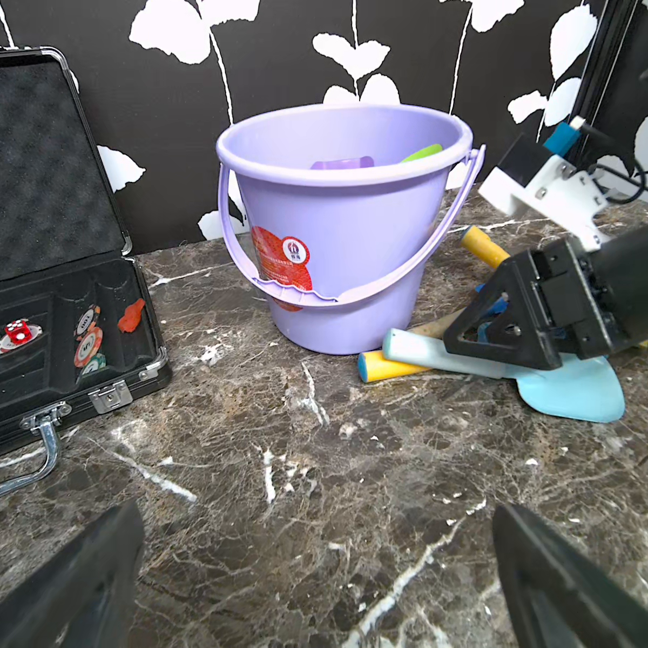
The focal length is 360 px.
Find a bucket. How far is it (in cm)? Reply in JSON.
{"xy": [344, 241], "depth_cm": 26.7}
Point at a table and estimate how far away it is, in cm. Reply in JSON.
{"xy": [311, 438], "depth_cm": 29.2}
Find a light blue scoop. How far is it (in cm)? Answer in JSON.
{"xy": [573, 387], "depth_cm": 30.8}
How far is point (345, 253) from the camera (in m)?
0.273
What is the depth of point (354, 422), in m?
0.301
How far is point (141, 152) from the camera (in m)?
0.499
